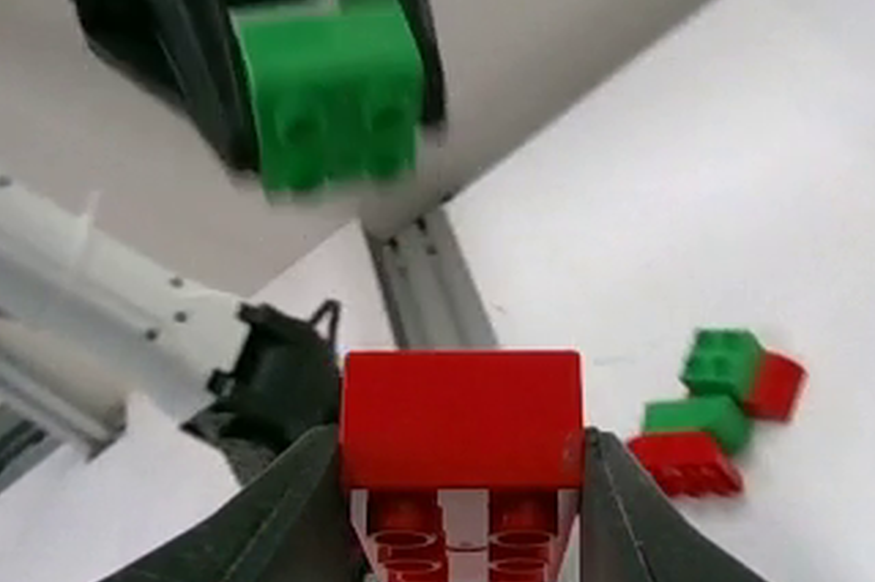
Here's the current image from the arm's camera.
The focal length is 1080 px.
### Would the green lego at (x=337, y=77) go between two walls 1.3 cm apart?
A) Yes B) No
B

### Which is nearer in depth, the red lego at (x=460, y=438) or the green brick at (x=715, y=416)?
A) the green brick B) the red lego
B

